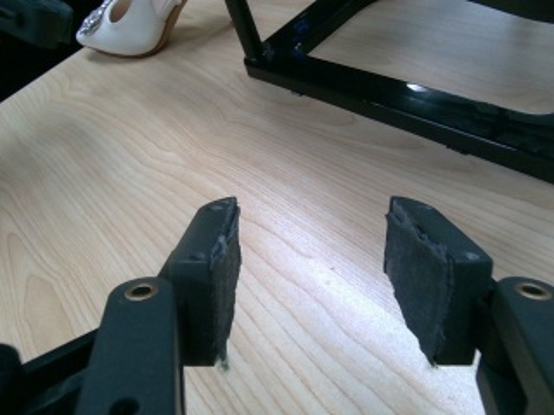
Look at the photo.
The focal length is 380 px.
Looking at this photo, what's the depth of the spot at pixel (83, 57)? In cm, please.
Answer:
47.7 cm.
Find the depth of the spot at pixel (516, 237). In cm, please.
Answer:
16.9 cm.
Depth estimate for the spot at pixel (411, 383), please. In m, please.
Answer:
0.148 m.
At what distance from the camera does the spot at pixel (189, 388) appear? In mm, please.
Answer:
174 mm.
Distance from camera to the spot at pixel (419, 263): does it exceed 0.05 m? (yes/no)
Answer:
Yes.
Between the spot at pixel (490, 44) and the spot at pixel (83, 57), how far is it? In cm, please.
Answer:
45.6 cm.
